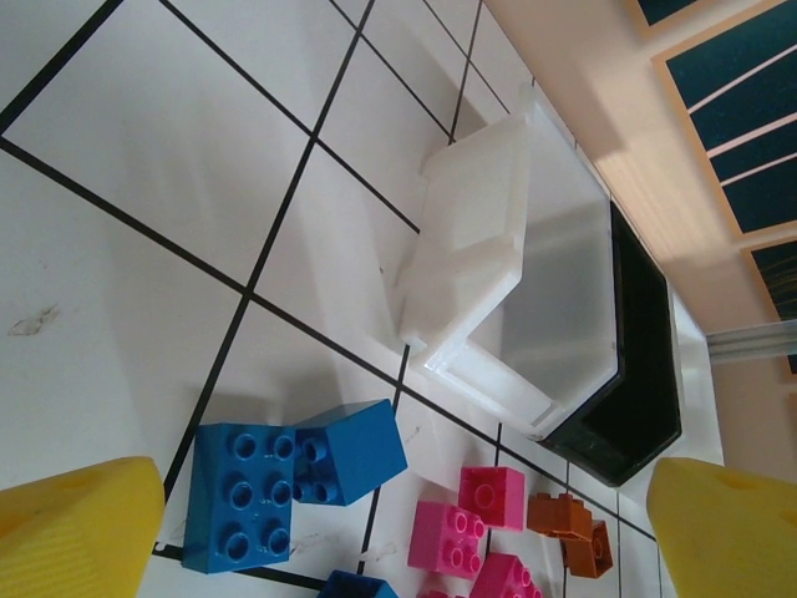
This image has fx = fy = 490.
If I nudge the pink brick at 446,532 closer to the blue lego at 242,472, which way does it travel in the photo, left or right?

left

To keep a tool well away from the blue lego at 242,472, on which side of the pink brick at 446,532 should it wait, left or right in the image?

right

